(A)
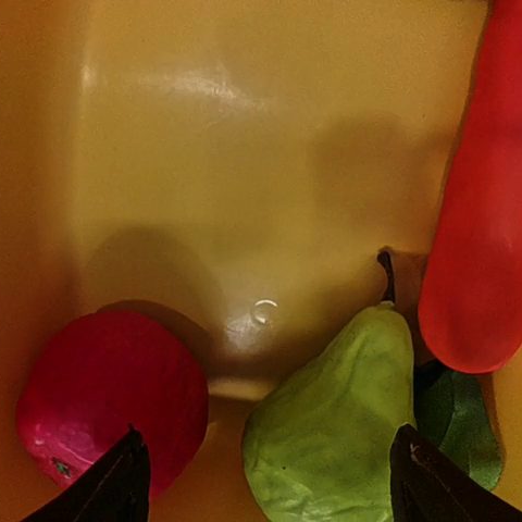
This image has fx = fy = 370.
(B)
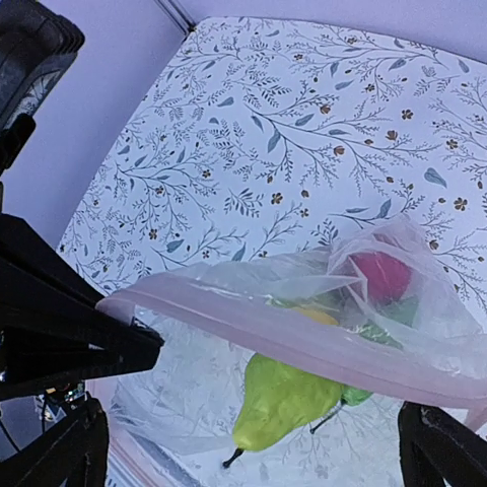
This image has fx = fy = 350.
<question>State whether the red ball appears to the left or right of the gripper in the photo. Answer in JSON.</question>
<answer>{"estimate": "right"}</answer>
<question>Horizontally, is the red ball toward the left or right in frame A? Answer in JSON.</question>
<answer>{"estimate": "left"}</answer>
